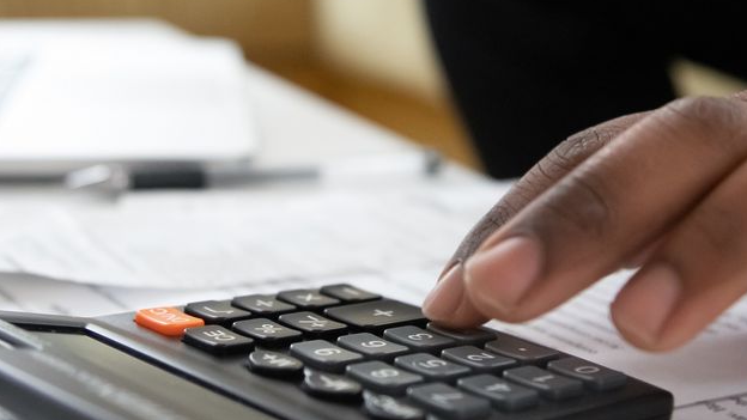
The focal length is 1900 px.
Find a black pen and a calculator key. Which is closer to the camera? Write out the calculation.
Black pen: pixel (251, 174), depth ≈ 68.0 cm
Calculator key: pixel (376, 314), depth ≈ 46.0 cm
Comparison: 46.0 < 68.0
Closer to the camera: calculator key
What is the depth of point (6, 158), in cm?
64.8
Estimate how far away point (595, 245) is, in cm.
42.2
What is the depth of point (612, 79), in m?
0.881
